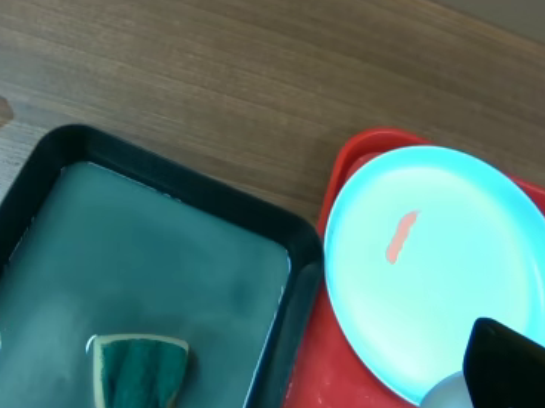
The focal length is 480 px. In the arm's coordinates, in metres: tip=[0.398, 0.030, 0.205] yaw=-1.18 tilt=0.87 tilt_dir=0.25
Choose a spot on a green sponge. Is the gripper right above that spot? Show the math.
Green sponge: pixel (139, 359)
Where the gripper would land: (165, 365)
Offset right in the picture ≈ -0.014 m
Offset up in the picture ≈ 0.003 m
Picture right, in the arm's axes = (cos(yaw), sin(yaw)) = (cos(-1.18), sin(-1.18)) = (0.381, -0.925)
Picture up, in the arm's axes = (-sin(yaw), cos(yaw)) = (0.925, 0.381)
Move = offset right × picture right + offset up × picture up = -0.014 × (0.381, -0.925) + 0.003 × (0.925, 0.381) = (-0.003, 0.014) m
Target = tip + move = (0.398, 0.030) + (-0.003, 0.014) = (0.395, 0.044) m
Length of the move = √((-0.003)² + 0.014²) = 0.014 m
Lined up (within 0.02 m)? 0.014 < 0.02, so yes
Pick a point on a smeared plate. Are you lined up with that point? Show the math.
Smeared plate: pixel (445, 257)
Where the gripper would land: (165, 365)
Offset right in the picture ≈ 0.198 m
Offset up in the picture ≈ 0.076 m
Picture right, in the arm's axes = (cos(yaw), sin(yaw)) = (cos(-1.18), sin(-1.18)) = (0.381, -0.925)
Picture up, in the arm's axes = (-sin(yaw), cos(yaw)) = (0.925, 0.381)
Move = offset right × picture right + offset up × picture up = 0.198 × (0.381, -0.925) + 0.076 × (0.925, 0.381) = (0.146, -0.154) m
Target = tip + move = (0.398, 0.030) + (0.146, -0.154) = (0.544, -0.124) m
Length of the move = √(0.146² + (-0.154)²) = 0.212 m
Lined up (within 0.02 m)? 0.212 ≥ 0.02, so no
